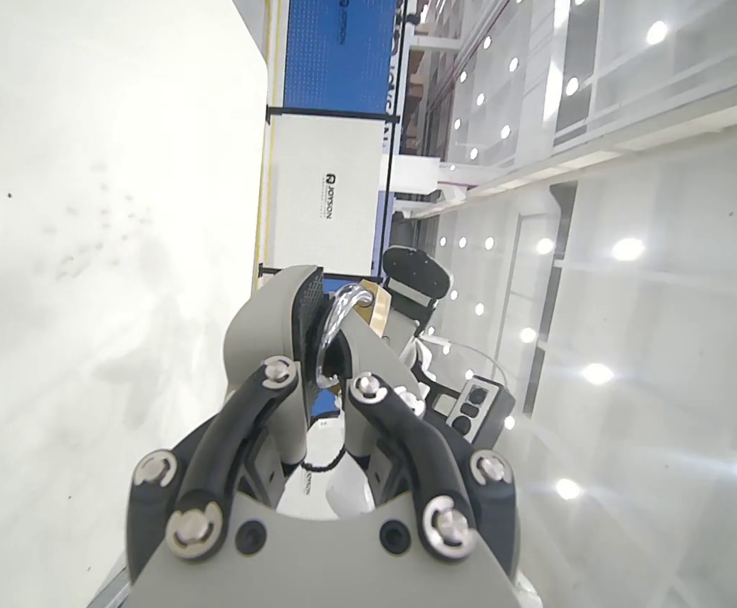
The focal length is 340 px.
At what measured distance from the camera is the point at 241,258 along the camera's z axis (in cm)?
58.6

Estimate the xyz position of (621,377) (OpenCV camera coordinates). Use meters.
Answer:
(2.971, 0.868, 4.199)

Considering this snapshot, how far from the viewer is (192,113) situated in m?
0.325

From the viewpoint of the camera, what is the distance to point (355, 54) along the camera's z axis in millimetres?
2853

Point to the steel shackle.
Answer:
[337,321]

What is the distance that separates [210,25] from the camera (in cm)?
33.3

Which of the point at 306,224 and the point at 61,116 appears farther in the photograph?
the point at 306,224

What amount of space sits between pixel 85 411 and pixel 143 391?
83mm

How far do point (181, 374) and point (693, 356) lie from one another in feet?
15.025

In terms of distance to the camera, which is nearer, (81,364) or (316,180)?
(81,364)

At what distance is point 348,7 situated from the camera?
2741 mm

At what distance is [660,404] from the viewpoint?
370.4 centimetres

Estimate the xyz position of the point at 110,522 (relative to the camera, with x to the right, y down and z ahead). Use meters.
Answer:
(-0.242, 0.208, 0.286)

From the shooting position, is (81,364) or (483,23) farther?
(483,23)

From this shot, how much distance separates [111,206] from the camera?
0.746 ft

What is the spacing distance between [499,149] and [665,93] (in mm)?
2791

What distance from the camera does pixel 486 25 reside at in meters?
5.715

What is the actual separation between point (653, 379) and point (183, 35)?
4.895 metres
